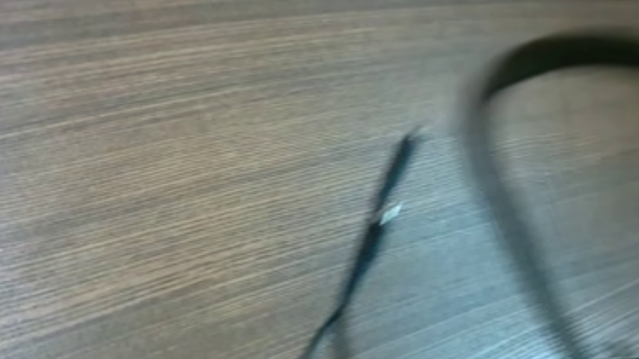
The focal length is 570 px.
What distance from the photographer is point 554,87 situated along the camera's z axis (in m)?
0.479

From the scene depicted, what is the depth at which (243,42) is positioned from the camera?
0.377 m

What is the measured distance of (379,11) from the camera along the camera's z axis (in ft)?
1.371

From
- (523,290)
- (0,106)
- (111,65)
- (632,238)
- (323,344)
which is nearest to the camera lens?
(0,106)

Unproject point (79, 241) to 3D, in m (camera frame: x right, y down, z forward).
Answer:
(-0.133, 0.036, 0.328)

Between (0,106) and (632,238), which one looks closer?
(0,106)

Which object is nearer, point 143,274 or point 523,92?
point 143,274

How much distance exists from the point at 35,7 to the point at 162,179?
0.373 ft

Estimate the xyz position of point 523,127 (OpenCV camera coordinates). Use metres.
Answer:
(0.171, -0.044, 0.461)

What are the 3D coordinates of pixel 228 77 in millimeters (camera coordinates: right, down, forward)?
(-56, -64, 371)

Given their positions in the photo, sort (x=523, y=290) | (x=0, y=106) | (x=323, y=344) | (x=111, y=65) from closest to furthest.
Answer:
1. (x=0, y=106)
2. (x=111, y=65)
3. (x=323, y=344)
4. (x=523, y=290)

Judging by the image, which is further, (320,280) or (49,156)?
(320,280)

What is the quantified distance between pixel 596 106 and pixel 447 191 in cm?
18.8

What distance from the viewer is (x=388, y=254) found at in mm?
402

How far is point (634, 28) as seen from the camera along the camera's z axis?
527mm

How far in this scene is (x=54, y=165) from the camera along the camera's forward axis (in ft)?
1.078

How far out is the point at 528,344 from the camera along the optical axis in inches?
17.47

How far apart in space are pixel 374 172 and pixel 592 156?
0.743 feet

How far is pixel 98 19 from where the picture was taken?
34.5cm

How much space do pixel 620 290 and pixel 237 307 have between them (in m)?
0.358

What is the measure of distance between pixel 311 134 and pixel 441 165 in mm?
107

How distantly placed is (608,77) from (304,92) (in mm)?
305

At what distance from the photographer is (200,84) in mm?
364
